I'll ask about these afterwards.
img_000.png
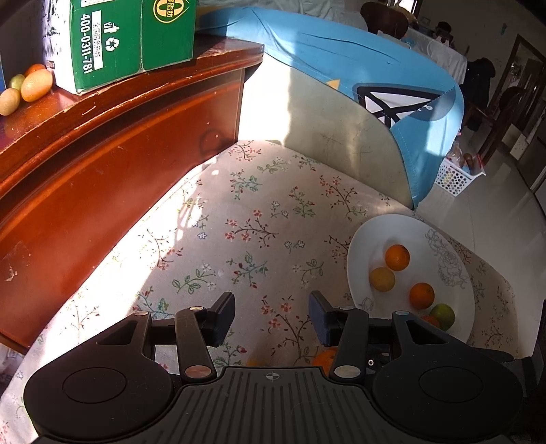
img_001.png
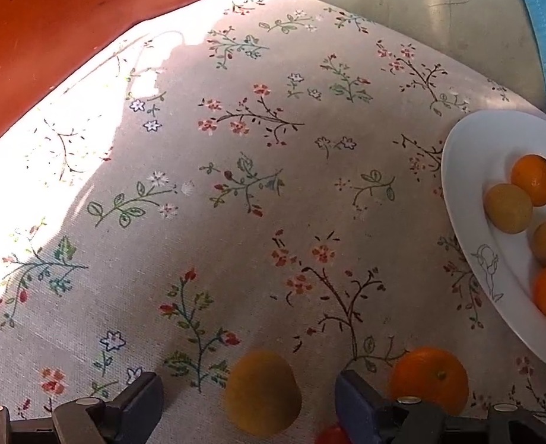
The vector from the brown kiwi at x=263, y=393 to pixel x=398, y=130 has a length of 19.2 cm.
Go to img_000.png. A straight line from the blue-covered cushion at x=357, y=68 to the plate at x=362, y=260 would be 24.4 cm long.
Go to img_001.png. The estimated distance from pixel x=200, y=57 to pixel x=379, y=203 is 15.6 cm.
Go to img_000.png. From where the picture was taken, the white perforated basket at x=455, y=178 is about 99.3 cm away.
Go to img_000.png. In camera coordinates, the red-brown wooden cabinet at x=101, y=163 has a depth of 18.9 cm.
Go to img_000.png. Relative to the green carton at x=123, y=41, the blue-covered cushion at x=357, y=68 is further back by 14.3 cm.
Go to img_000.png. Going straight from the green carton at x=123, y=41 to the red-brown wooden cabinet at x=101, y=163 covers 11.3 cm.
